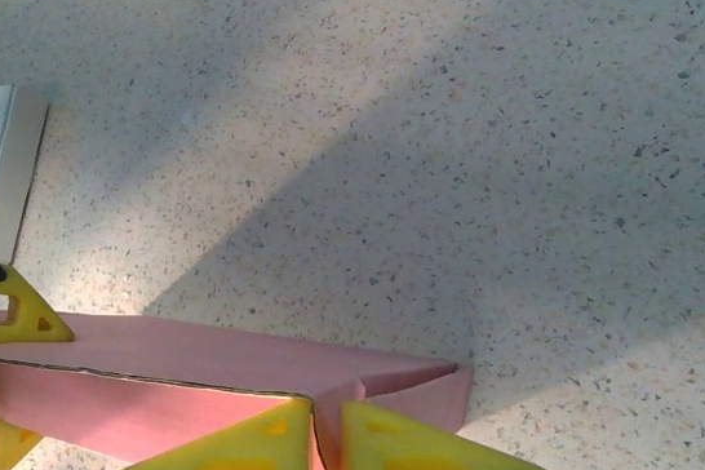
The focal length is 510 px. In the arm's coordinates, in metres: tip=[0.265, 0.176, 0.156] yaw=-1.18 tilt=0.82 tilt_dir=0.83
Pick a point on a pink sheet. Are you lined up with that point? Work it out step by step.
Pink sheet: pixel (138, 388)
Where the gripper would land, going straight down: (452, 397)
Offset right in the image ≈ -0.047 m
Offset up in the image ≈ 0.006 m
Image right, in the arm's axes = (cos(yaw), sin(yaw)) = (cos(-1.18), sin(-1.18)) = (0.381, -0.925)
Image up, in the arm's axes = (-sin(yaw), cos(yaw)) = (0.925, 0.381)
Move = offset right * image right + offset up * image up = -0.047 * (0.381, -0.925) + 0.006 * (0.925, 0.381) = (-0.012, 0.046) m
Target = tip + move = (0.265, 0.176) + (-0.012, 0.046) = (0.253, 0.222) m
Distance to move = sqrt((-0.012)^2 + 0.046^2) = 0.048 m
Lined up (within 0.02 m)? 0.048 >= 0.02, so no
